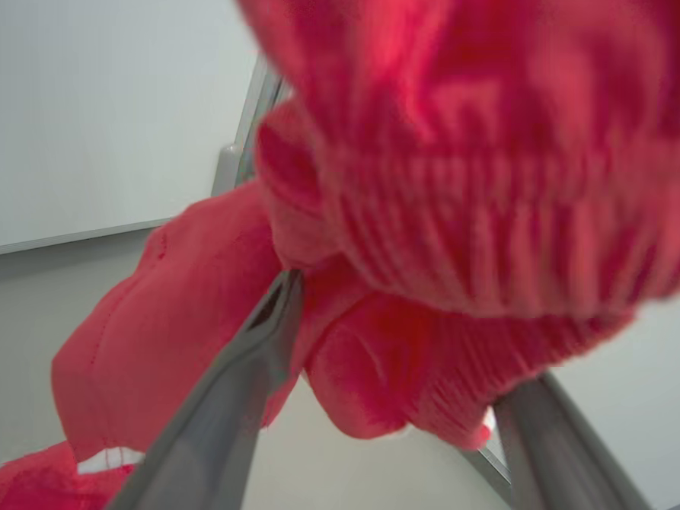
Work out how far point (278, 457) is from the camera's viewpoint.
A: 344 mm
B: 1042 mm
C: 598 mm
Answer: C: 598 mm
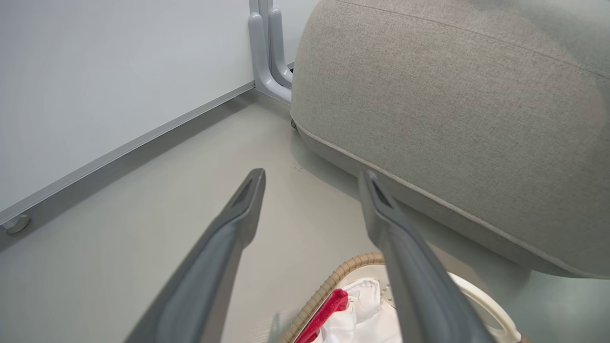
Work out how far point (47, 147) is from the camera's viewpoint.
A: 344 mm
B: 493 mm
Answer: A: 344 mm
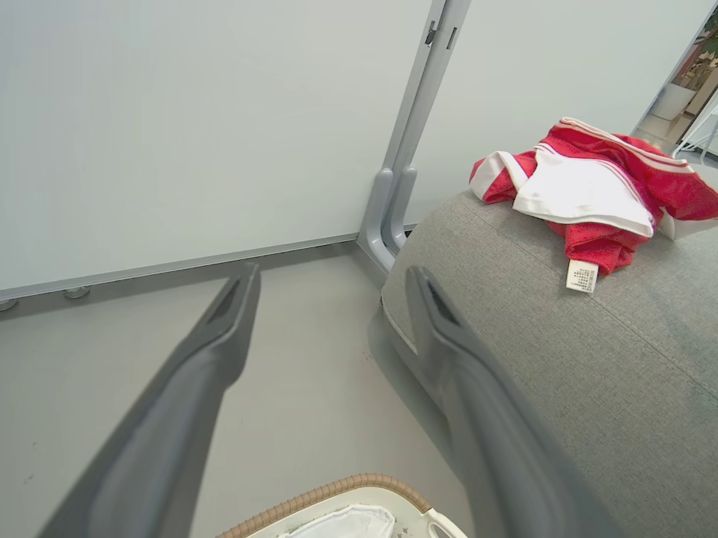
Work out how far point (197, 116) is from the camera's viewpoint.
A: 757 mm
B: 492 mm
Answer: B: 492 mm
